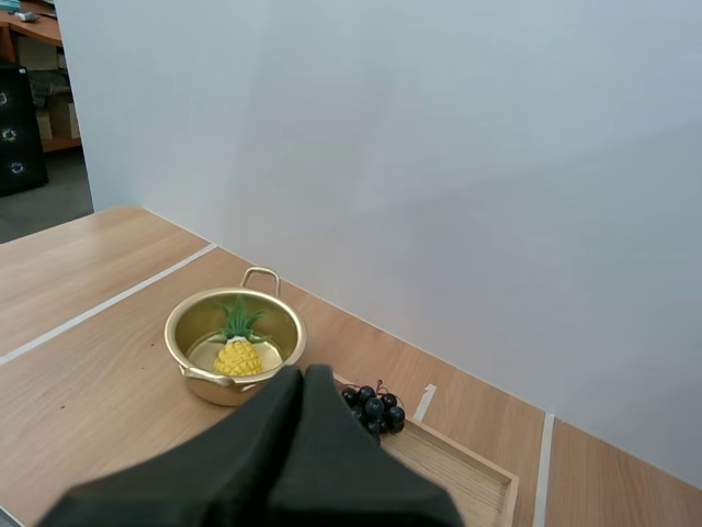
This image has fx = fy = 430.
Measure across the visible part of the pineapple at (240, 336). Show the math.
True size ≈ 5.7 cm
Edges: (221, 333), (263, 341)
Size in pixels = √((263 - 221)² + (341 - 333)²) = 43 px
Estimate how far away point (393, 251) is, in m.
0.612
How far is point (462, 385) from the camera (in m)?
0.618
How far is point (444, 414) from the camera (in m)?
0.566
